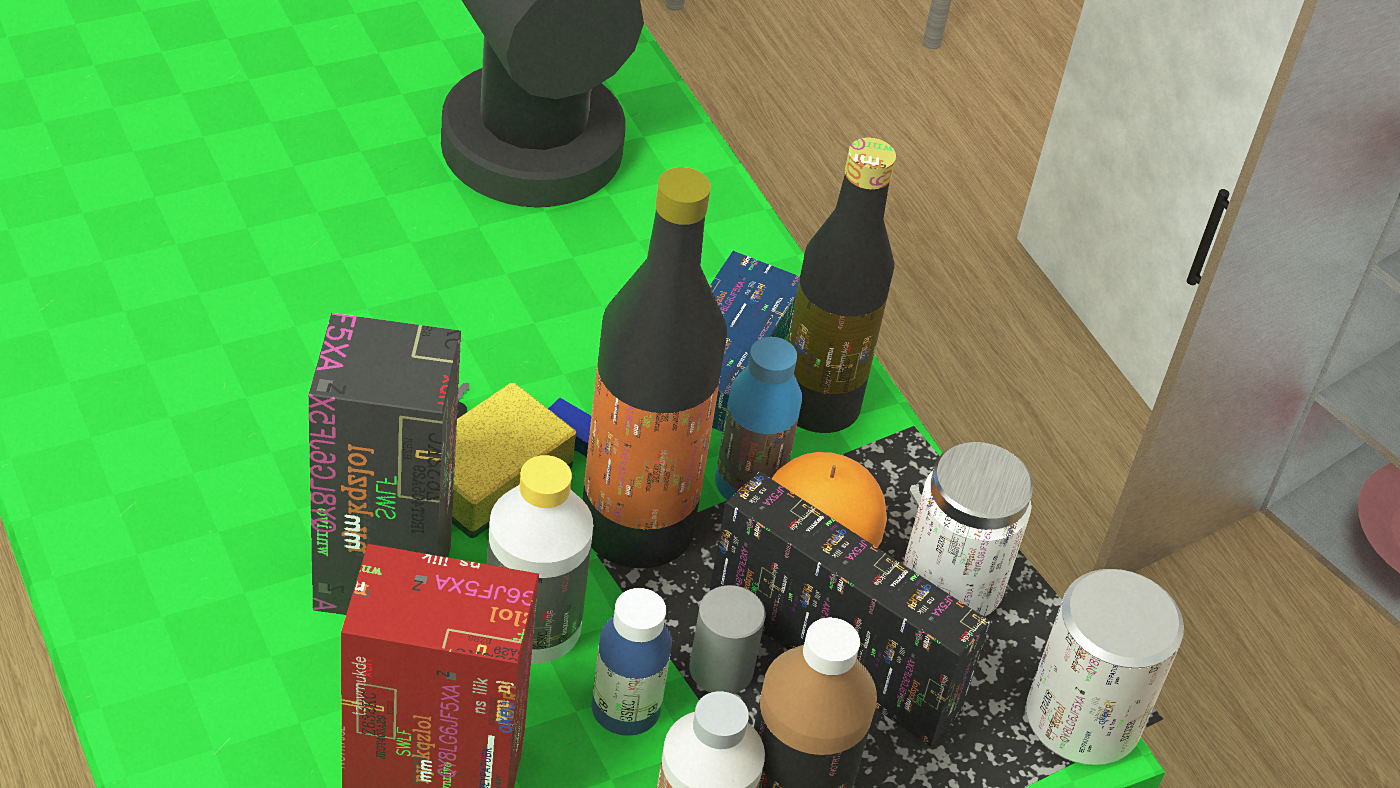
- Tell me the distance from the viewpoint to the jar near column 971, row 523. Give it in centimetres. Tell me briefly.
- Its depth is about 143 cm.
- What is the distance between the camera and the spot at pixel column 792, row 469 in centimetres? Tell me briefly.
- It's roughly 149 cm from the lens.
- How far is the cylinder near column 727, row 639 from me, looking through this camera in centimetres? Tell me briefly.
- It's 140 cm away.
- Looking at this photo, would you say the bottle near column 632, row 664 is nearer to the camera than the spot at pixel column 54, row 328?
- yep
